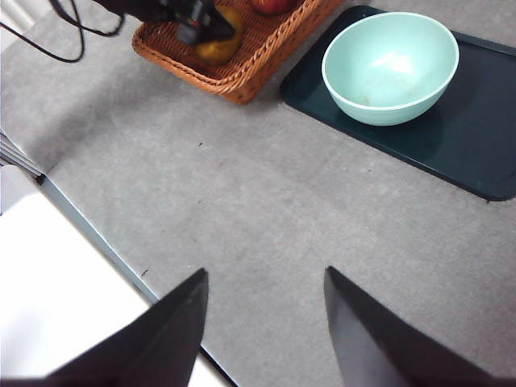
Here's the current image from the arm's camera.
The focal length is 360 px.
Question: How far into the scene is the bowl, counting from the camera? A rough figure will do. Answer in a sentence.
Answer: The depth is 395 mm.

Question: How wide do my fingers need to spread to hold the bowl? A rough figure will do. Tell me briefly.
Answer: 119 mm

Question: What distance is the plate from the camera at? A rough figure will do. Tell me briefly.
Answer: 337 mm.

